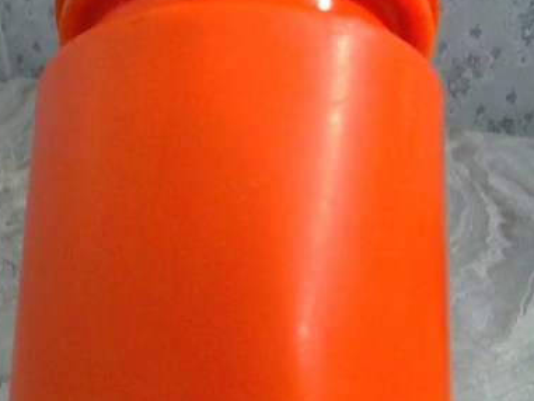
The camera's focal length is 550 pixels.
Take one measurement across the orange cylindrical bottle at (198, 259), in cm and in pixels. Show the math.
Actual size: about 4.6 cm
Endpoints: (24, 259), (445, 259)
Size in pixels = 445 - 24 = 421 px
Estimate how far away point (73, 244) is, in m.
0.06
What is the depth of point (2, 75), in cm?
73.1
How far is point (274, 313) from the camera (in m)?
0.05
